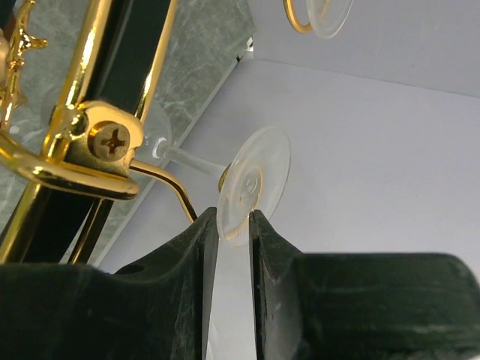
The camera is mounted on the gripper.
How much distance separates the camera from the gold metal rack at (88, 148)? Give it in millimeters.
Approx. 55 mm

